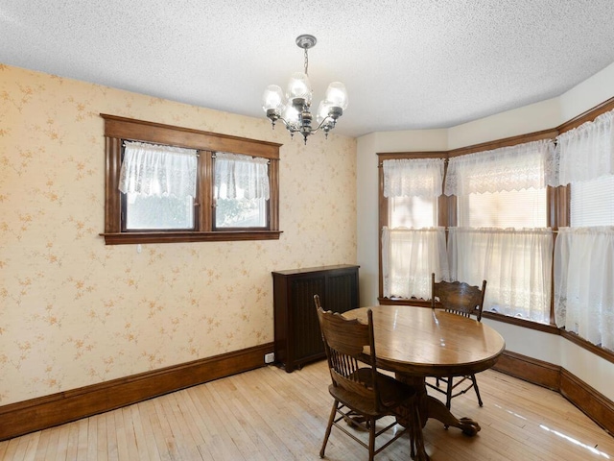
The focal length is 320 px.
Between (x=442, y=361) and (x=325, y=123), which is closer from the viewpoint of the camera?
(x=442, y=361)

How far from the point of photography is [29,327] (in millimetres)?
2402

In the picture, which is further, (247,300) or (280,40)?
(247,300)

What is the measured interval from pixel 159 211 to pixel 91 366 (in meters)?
1.38

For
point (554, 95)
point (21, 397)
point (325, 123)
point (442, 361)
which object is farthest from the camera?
point (554, 95)

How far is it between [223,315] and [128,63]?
7.57 feet

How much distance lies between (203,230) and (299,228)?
1133mm

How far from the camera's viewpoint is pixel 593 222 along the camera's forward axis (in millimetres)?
2582

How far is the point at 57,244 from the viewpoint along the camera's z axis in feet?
8.20

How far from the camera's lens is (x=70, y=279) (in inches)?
100

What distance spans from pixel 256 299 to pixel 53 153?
7.15ft

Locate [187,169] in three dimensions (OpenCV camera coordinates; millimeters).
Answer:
(-1133, -578, 3076)

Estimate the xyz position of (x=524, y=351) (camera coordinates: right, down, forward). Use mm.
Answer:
(2120, 1174, 3162)

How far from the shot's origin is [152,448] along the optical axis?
2.20m

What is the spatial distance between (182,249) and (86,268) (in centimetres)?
76

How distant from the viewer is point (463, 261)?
3662 mm

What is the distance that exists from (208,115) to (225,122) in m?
0.18

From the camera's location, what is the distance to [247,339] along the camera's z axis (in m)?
3.43

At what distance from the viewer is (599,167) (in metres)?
2.41

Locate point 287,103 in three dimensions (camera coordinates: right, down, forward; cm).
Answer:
(-14, -90, 230)

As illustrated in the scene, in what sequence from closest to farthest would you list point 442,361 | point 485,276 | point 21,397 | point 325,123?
point 442,361, point 325,123, point 21,397, point 485,276

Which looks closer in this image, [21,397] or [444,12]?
[444,12]

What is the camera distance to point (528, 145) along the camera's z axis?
3.14 meters
